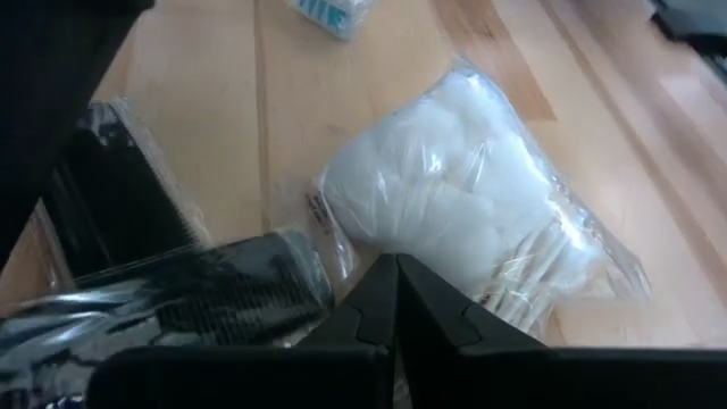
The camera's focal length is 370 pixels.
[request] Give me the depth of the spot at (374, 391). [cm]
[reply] Depth: 3.5cm.
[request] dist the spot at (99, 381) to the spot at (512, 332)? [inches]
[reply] About 2.3in.
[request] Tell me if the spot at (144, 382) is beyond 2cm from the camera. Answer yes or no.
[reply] yes
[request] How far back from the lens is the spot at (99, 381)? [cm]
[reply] Roughly 3.4cm from the viewpoint.
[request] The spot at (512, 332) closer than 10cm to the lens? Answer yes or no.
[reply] yes
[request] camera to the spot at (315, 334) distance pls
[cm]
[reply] Estimated at 6.1cm.
